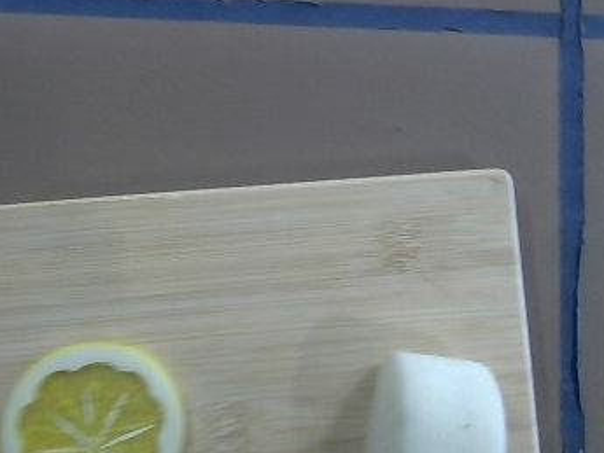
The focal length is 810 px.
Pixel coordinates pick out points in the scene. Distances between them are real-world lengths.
Let me check the distance from the spot at x=258, y=35 to the spot at x=254, y=264. Answer: 8.8 centimetres
How far away does the spot at x=210, y=247 sit from the point where this was shot? Answer: 28.2 centimetres
If you measured straight from the spot at x=210, y=247 to the spot at x=302, y=380 with a ruler, what would you get? Answer: 5.6 centimetres
